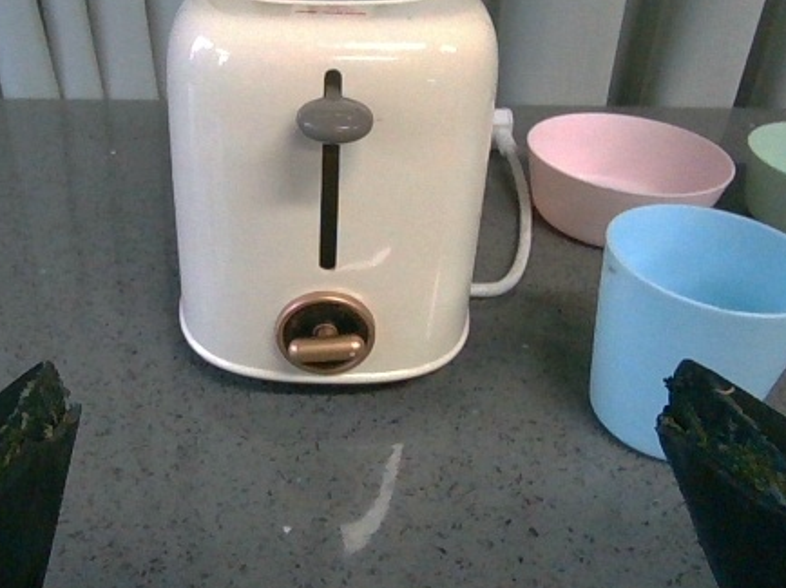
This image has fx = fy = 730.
Of the two sideways gaps around the round pink bowl at pixel (x=602, y=165), is the gap to the left border the larger one? Answer: yes
If a grasp were aimed at the exact centre of this view, on which side of the gripper would the round pink bowl at pixel (x=602, y=165) be, right or left? Answer: right
